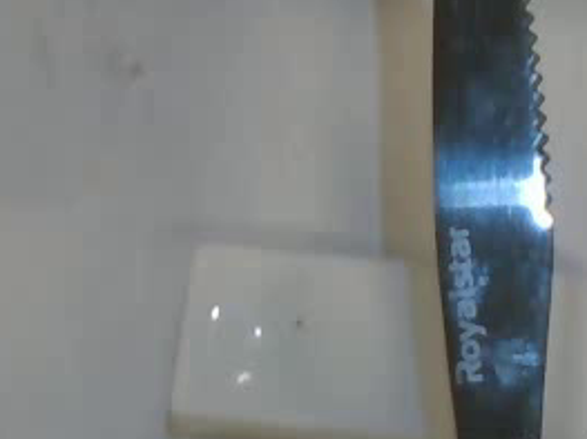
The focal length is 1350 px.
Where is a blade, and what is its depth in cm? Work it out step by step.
Location: (492, 194)
Endpoints: (439, 249), (550, 245)
Size in the image = √((550 − 439)² + (249 − 245)²) = 111 px
True size ≈ 1.4 cm
Depth = focal length × true size ÷ size in the image = 1350 × 1.4 ÷ 111 = 17.0 cm
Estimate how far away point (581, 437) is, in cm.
21.7
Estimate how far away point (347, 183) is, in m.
0.24
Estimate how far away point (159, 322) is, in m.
0.25
